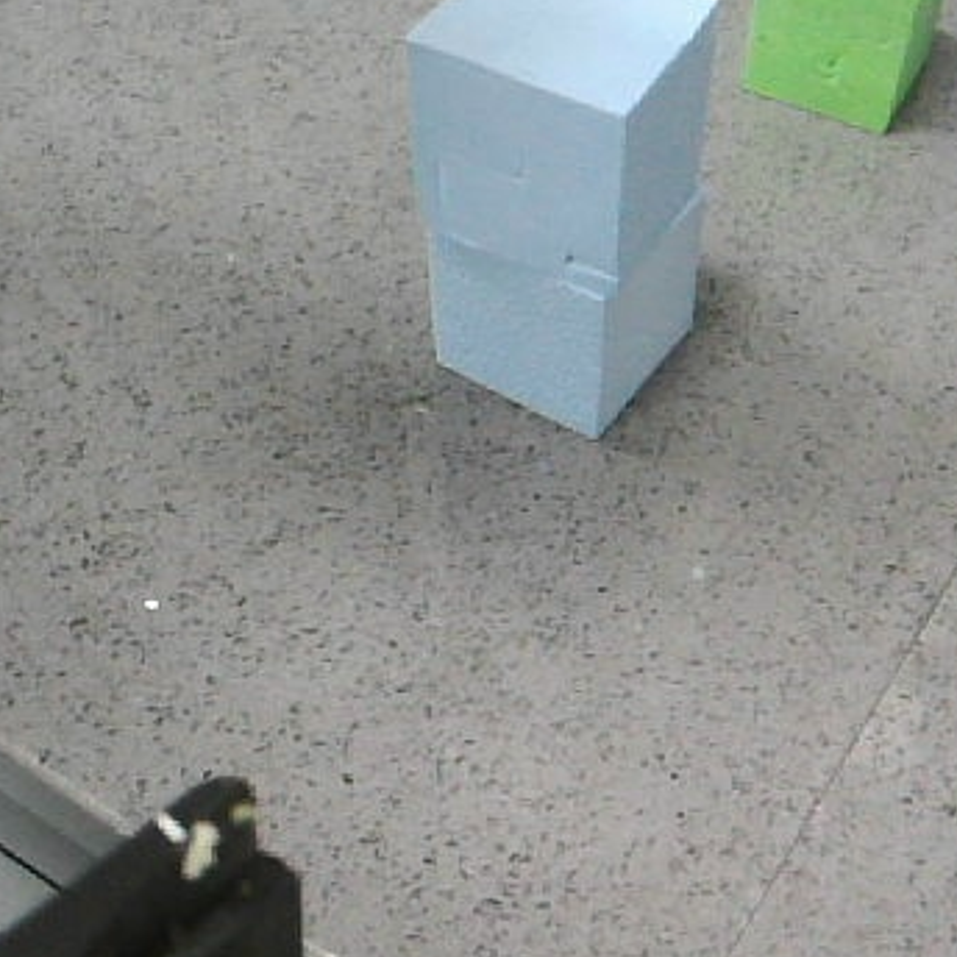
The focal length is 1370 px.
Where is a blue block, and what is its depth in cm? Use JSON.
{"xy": [560, 70], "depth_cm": 33.6}
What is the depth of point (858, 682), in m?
0.372
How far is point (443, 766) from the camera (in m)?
0.345
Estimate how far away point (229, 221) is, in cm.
46.2
